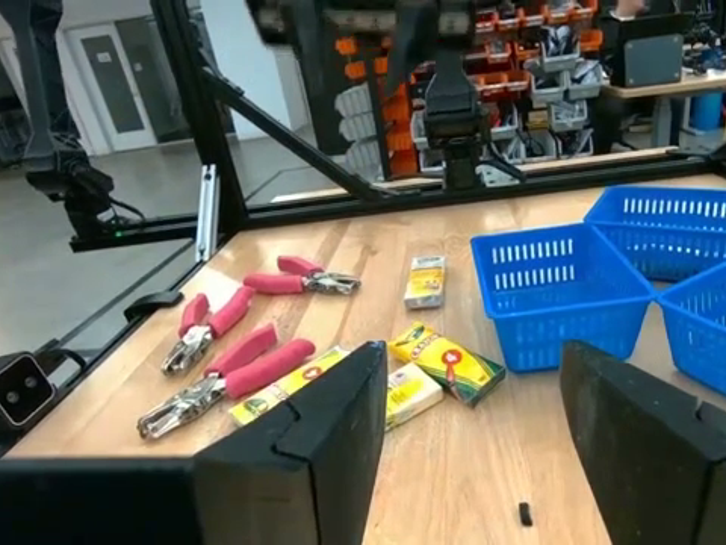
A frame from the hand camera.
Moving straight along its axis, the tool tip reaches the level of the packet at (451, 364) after 0.21 metres.
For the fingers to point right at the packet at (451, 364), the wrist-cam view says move down.
